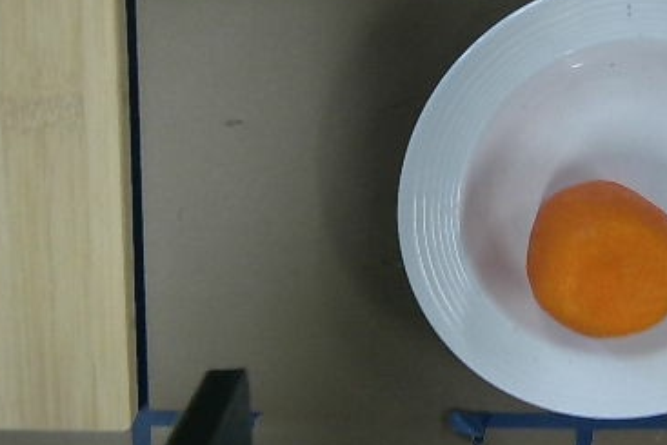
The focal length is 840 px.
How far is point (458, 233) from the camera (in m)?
0.40
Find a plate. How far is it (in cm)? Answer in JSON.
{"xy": [666, 84], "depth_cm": 40.0}
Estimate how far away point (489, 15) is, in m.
0.40
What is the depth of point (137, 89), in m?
0.40
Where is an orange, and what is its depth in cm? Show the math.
Location: (604, 257)
Edges: (606, 182), (606, 335)
Apparent size = 335 - 182 = 153 px
Real size ≈ 6.9 cm
Depth = focal length · real size / apparent size = 840 · 6.9 / 153 = 37.9 cm
